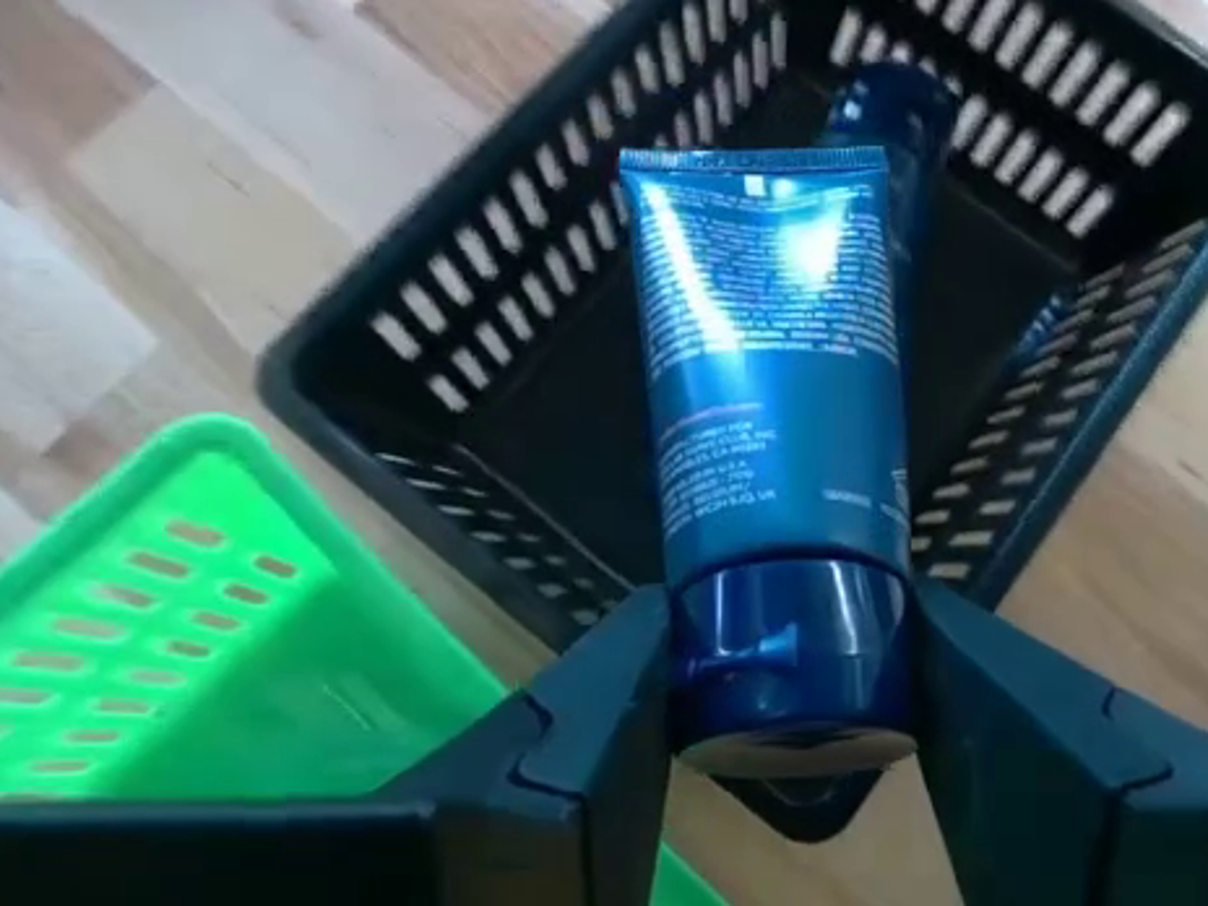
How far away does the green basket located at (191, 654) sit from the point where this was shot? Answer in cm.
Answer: It's roughly 15.3 centimeters from the lens.
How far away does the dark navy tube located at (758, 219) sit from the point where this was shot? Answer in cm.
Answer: It's roughly 12.3 centimeters from the lens.
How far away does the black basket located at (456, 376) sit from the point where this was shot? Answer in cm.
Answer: It's roughly 16.3 centimeters from the lens.
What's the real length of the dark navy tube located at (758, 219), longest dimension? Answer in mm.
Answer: That's around 89 millimeters.
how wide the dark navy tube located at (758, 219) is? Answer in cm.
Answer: I'd estimate 3.2 centimeters.
